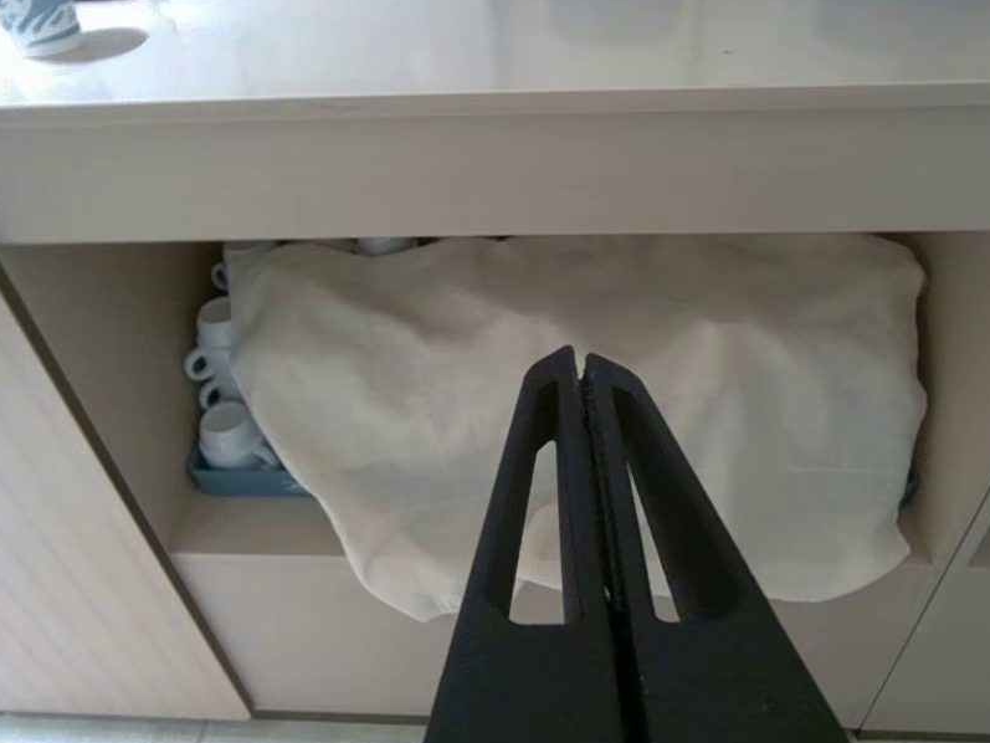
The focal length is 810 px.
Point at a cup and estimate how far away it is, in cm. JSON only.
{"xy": [230, 433], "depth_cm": 91.6}
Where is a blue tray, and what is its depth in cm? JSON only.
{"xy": [225, 482], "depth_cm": 93.5}
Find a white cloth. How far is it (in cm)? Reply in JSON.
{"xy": [760, 327], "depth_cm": 78.8}
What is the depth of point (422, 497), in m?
0.88
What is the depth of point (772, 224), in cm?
57.5
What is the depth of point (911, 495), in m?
0.87
